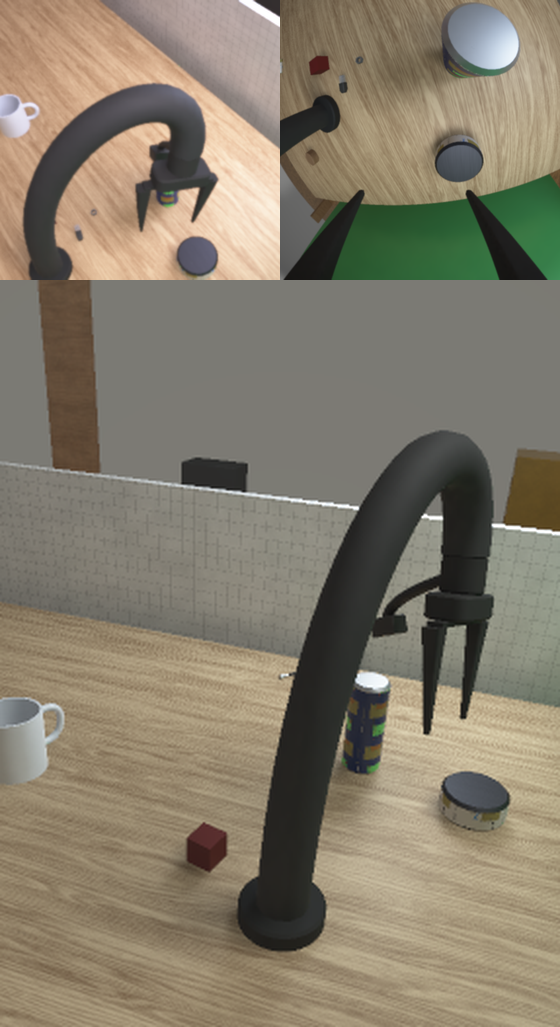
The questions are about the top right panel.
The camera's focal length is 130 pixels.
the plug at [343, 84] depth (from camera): 8.1 inches
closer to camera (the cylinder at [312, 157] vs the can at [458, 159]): the can
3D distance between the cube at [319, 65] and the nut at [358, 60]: 3.5 inches
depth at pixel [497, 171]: 9.5 inches
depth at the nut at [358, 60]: 7.5 inches
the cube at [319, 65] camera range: 6.9 inches
